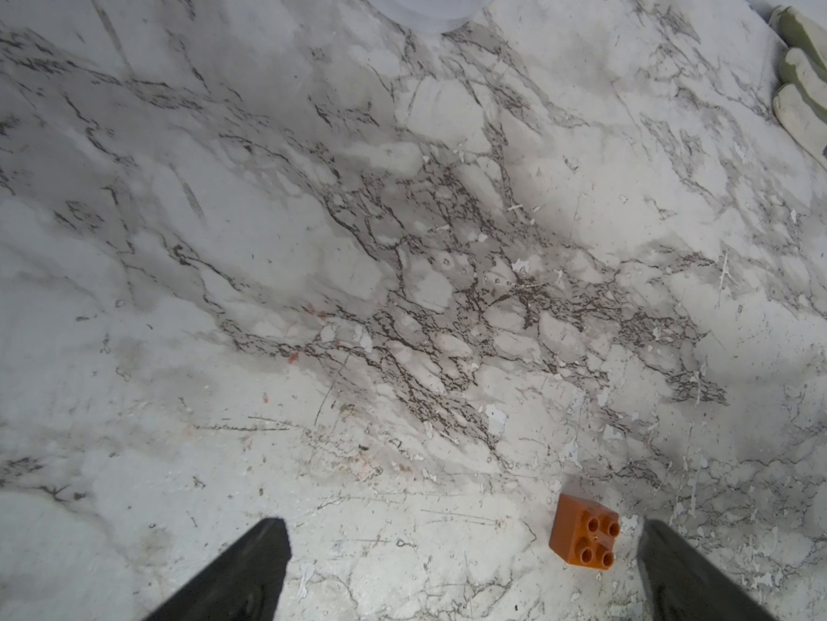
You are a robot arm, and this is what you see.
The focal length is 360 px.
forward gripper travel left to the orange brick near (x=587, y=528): 0.074 meters
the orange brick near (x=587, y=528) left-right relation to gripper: right
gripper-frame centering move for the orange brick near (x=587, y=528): 0.074 meters right and 0.100 meters down
